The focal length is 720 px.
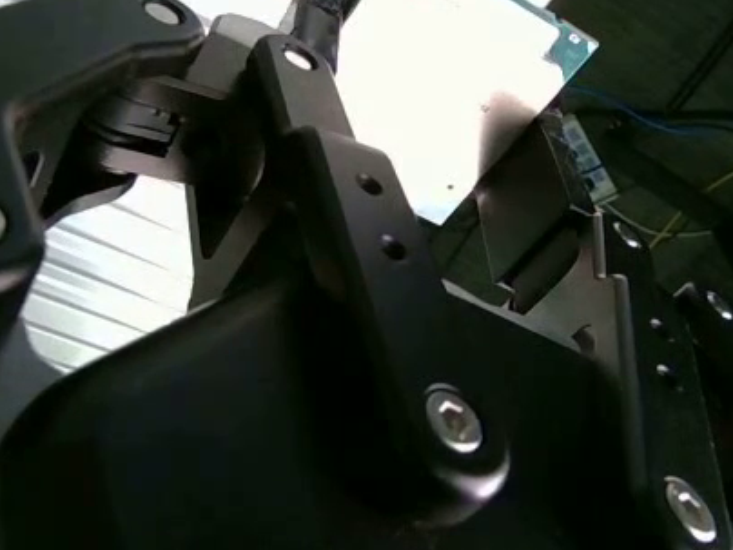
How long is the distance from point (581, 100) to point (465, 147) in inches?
50.65

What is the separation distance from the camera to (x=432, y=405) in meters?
0.069

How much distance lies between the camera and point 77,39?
0.089 m

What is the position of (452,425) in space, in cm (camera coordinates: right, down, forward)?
(0.8, 1.4, 7.0)

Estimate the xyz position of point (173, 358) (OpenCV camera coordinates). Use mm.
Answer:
(-18, 8, 69)

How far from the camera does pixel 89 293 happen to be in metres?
0.560

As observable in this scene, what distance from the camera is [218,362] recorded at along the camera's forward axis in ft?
0.235

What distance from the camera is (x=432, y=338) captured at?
0.076 meters

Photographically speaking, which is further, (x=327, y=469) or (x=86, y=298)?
(x=86, y=298)

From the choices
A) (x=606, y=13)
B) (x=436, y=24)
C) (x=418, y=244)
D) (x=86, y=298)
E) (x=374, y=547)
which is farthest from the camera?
(x=606, y=13)

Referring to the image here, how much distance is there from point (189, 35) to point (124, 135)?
17 mm

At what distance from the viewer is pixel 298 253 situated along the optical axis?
91 mm

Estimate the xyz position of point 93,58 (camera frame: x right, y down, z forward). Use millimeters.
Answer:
(-34, -27, 88)

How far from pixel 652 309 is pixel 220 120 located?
0.070 metres

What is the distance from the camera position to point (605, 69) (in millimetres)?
1298

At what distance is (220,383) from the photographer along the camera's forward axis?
0.070 metres

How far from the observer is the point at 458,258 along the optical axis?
1.661 metres

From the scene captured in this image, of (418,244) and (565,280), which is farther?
(565,280)

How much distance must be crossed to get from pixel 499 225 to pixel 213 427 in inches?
3.81

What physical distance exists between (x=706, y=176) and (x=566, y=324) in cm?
151.5

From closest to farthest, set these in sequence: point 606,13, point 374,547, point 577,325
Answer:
point 374,547 → point 577,325 → point 606,13

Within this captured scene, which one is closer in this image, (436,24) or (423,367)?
(423,367)
